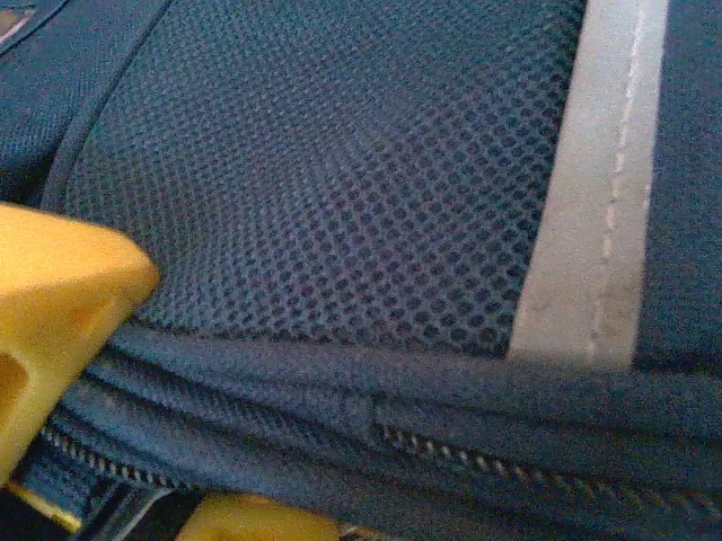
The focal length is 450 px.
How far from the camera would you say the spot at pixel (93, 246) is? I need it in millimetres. Roughly 67 millimetres.
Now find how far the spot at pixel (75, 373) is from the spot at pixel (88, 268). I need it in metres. 0.014 metres
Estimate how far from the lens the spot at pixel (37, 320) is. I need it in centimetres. It's about 5.3 centimetres away.
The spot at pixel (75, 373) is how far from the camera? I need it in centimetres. That's 6.0 centimetres.
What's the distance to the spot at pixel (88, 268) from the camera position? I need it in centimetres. About 6.1 centimetres.
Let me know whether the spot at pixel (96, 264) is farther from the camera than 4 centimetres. Yes
